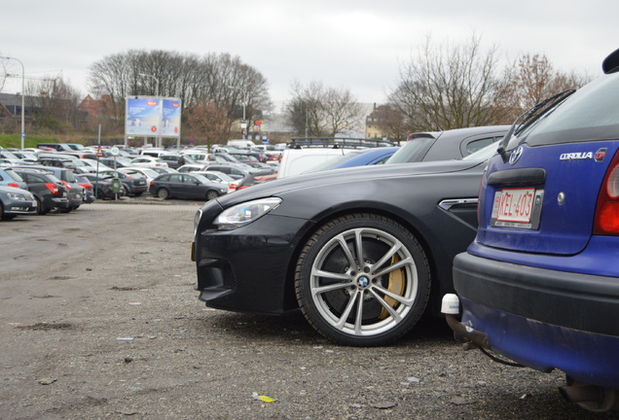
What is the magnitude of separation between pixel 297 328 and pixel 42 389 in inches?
79.3

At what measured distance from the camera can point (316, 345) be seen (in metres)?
4.75

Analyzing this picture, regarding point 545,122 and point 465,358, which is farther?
point 465,358

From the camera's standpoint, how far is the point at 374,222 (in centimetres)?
468

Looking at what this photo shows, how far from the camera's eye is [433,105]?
3159 centimetres

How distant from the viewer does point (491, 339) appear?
3.11 meters

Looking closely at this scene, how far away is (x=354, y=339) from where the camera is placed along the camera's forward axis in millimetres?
4641

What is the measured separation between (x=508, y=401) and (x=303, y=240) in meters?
1.70

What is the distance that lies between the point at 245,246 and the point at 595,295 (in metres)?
2.61

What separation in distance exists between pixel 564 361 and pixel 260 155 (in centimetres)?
6856

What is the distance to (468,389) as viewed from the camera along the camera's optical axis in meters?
3.74

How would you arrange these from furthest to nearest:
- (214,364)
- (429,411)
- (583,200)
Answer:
(214,364) → (429,411) → (583,200)

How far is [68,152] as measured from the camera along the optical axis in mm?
63469

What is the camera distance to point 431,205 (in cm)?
470

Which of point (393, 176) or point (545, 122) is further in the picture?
point (393, 176)

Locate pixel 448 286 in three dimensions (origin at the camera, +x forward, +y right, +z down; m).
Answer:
(4.66, 0.85, 0.47)

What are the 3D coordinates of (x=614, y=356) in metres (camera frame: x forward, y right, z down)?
(2.47, 1.00, 0.48)

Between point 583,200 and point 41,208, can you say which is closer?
point 583,200

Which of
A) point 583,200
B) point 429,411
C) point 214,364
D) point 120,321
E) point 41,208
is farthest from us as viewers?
point 41,208

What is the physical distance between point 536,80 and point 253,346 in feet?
105

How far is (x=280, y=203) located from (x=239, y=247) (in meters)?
0.38

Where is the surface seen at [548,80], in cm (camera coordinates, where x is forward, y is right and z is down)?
(3488, 1100, -598)

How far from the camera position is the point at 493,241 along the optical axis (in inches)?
128
